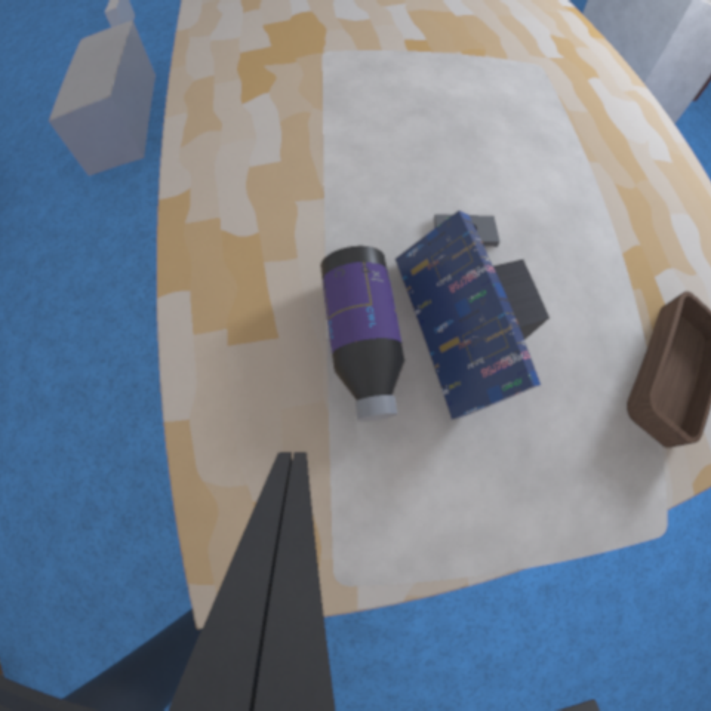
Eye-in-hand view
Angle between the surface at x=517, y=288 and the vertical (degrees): 90
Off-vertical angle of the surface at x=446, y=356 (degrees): 40
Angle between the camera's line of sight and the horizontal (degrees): 73
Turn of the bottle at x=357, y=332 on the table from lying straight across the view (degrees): 82
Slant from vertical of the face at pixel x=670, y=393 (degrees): 90
